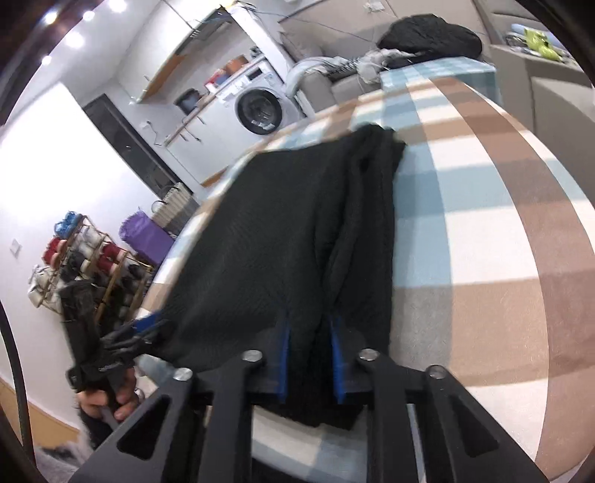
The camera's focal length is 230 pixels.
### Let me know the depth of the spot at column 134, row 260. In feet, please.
4.6

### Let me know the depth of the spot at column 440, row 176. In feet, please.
0.6

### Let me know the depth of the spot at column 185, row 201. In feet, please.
4.8

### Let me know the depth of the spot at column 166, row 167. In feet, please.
8.4

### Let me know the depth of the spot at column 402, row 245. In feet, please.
0.5

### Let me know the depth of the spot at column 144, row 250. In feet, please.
4.5

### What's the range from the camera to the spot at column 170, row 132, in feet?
8.2

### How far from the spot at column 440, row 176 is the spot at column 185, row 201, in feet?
5.5

